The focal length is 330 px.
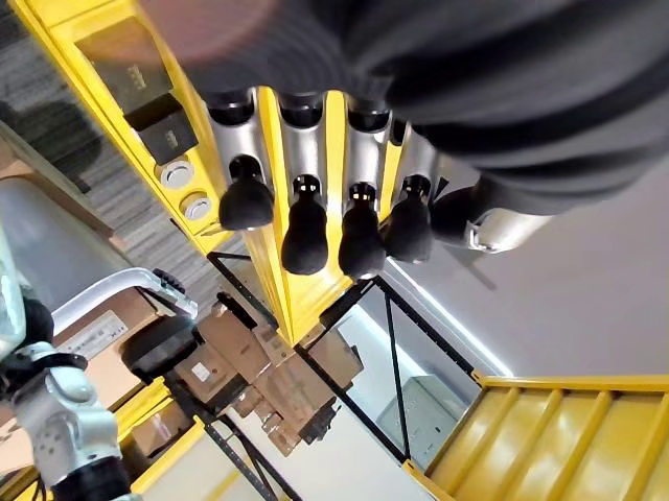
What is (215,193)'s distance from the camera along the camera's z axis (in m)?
1.016

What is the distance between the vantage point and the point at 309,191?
4.85 inches

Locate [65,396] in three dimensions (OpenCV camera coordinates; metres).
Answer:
(-0.255, 0.119, 0.301)

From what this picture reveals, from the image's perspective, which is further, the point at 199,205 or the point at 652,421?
the point at 199,205

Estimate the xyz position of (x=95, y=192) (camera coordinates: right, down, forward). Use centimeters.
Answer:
(-74.7, -23.2, 99.6)

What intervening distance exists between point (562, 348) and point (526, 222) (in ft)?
5.114

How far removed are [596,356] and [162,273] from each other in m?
1.506

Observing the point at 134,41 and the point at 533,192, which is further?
the point at 134,41

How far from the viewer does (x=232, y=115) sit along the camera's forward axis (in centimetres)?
9.7

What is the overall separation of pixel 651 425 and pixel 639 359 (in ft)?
2.062

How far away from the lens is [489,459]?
0.986 meters

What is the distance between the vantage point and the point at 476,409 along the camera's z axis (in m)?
1.299

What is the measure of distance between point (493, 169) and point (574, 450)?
948 millimetres

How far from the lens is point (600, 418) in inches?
30.94

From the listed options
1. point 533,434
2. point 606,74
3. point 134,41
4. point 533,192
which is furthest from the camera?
point 533,434

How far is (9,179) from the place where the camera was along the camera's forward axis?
0.569 meters

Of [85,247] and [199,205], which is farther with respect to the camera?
[199,205]

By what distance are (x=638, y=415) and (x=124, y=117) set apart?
1246 millimetres

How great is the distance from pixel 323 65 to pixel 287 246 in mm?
59

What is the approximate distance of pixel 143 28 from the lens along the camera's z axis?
52.7 cm

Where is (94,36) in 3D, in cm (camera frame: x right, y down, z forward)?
(-38.0, -36.0, 49.9)

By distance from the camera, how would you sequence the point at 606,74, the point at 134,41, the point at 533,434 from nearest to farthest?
the point at 606,74 < the point at 134,41 < the point at 533,434

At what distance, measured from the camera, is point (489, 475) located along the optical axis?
0.926 meters
